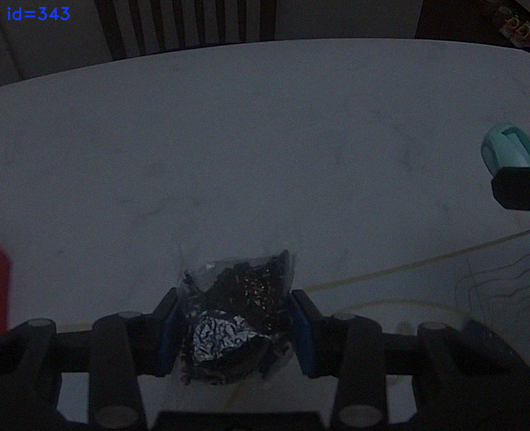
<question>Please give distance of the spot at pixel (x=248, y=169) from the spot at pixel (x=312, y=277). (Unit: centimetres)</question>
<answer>approximately 10.9 cm</answer>
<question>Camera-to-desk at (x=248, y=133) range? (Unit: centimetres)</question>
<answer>approximately 36.7 cm</answer>
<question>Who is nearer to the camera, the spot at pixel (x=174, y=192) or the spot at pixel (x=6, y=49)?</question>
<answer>the spot at pixel (x=174, y=192)</answer>
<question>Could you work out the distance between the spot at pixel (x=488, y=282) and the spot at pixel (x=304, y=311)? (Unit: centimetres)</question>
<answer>approximately 23.0 cm</answer>
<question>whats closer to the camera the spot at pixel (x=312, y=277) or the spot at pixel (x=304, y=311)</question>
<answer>the spot at pixel (x=304, y=311)</answer>
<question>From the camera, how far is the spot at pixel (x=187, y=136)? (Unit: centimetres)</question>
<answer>approximately 36.3 cm</answer>
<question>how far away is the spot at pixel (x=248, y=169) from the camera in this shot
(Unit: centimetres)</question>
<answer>approximately 34.3 cm</answer>
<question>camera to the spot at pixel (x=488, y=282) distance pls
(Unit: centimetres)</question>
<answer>approximately 28.7 cm</answer>
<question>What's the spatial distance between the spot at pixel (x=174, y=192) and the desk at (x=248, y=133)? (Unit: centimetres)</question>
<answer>approximately 9.0 cm</answer>
